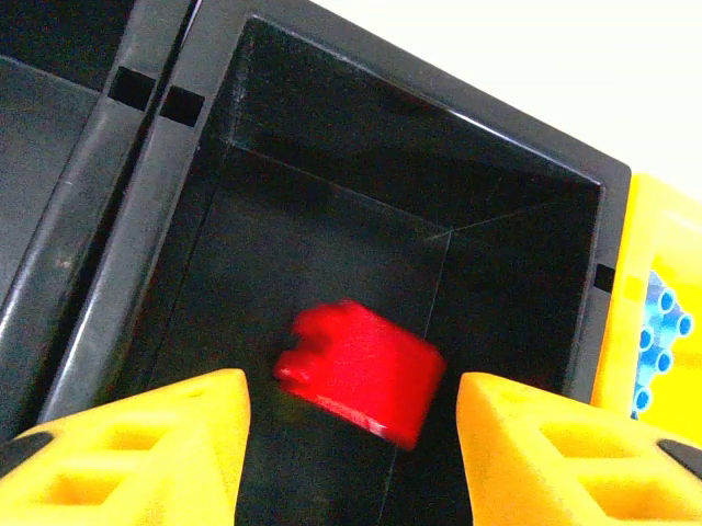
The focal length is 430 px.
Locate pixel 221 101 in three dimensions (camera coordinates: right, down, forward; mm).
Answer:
(-29, -36, 96)

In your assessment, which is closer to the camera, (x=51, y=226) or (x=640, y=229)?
(x=51, y=226)

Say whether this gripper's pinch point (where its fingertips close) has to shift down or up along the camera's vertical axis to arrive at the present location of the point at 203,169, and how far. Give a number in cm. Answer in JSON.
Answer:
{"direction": "up", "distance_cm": 5.2}

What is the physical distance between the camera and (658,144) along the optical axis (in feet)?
0.784

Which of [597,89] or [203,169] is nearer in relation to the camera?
[203,169]

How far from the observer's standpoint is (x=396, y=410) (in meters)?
0.134

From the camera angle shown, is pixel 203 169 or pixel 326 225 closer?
pixel 203 169

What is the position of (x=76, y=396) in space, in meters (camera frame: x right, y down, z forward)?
(-0.048, 0.024, 0.074)

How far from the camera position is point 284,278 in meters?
0.164

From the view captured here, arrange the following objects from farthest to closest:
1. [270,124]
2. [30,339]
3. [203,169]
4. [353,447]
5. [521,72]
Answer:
[521,72] > [353,447] > [270,124] > [203,169] > [30,339]

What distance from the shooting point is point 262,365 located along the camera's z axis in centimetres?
15.9

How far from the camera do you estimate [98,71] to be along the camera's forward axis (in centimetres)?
13.5

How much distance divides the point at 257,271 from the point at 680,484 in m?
0.134

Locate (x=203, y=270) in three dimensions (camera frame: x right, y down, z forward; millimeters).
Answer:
(-53, 3, 154)

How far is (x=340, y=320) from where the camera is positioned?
0.435ft

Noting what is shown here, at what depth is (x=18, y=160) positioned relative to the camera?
141 mm

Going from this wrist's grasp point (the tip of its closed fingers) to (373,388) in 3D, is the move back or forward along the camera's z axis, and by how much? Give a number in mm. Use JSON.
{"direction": "forward", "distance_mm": 38}

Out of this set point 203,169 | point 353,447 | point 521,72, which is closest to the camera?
point 203,169

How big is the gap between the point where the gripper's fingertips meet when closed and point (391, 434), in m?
0.047

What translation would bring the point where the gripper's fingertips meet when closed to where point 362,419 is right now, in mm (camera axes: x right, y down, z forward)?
(3, 19, 35)

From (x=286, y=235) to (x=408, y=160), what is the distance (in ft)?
0.186

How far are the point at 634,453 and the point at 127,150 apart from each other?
0.098 metres

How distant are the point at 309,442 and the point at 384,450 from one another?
31 millimetres

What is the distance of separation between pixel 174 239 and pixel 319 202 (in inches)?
3.22

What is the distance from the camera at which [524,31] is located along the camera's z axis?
216 mm

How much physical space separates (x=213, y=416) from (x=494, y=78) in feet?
0.655

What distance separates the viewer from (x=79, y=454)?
6.0 centimetres
